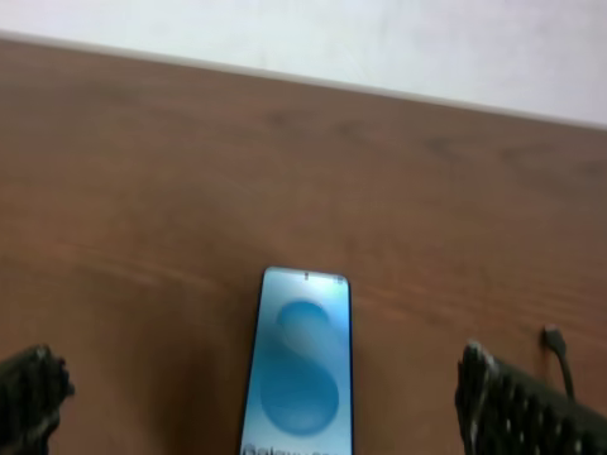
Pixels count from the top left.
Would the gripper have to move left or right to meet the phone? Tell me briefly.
That's right.
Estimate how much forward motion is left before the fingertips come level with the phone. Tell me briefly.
Estimated 14.4 centimetres.
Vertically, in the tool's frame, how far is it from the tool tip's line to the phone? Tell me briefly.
Looks like 15.2 centimetres down.
